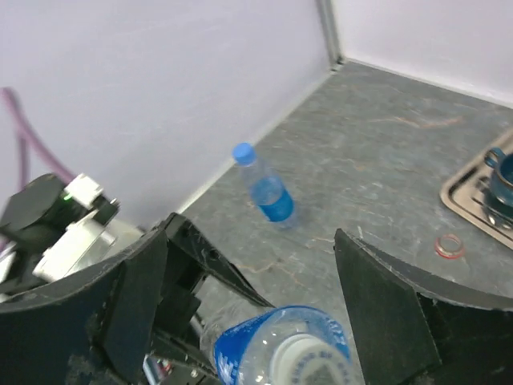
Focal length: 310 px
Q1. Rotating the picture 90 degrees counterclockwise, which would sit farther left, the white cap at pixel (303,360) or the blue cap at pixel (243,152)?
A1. The blue cap.

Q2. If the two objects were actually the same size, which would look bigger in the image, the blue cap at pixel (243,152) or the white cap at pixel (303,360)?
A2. The white cap.

